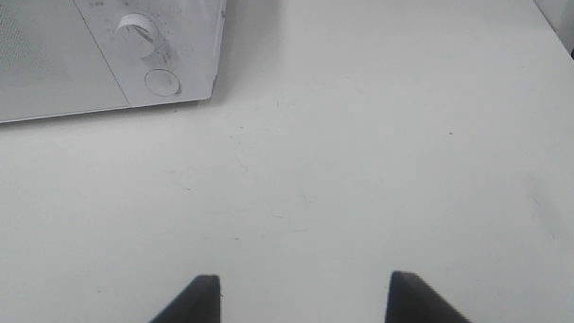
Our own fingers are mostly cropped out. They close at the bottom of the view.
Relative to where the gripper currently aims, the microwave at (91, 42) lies 19.9 centimetres to the left and 3.6 centimetres up.
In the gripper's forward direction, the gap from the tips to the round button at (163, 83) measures 41.5 centimetres.
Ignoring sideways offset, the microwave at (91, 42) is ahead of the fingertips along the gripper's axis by 38.9 centimetres.
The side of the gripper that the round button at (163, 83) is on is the left.
